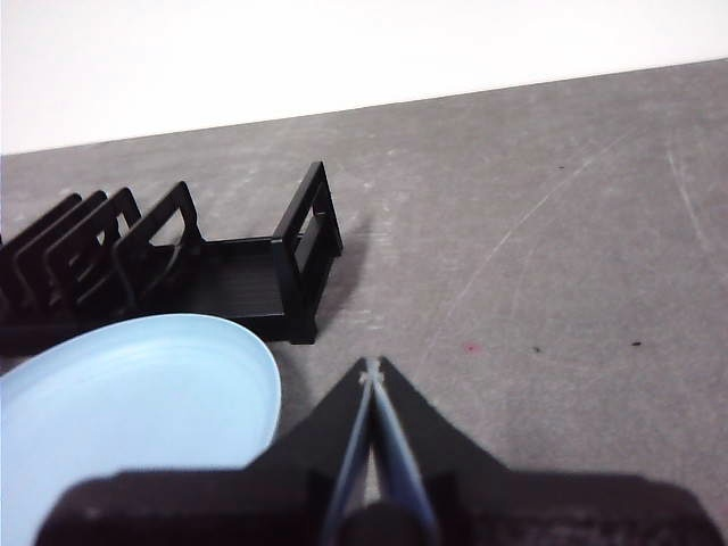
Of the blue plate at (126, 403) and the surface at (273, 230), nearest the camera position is the blue plate at (126, 403).
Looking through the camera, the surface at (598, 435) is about 244 millimeters away.
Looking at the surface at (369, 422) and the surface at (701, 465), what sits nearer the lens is the surface at (369, 422).
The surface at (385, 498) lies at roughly 108 millimeters from the camera.
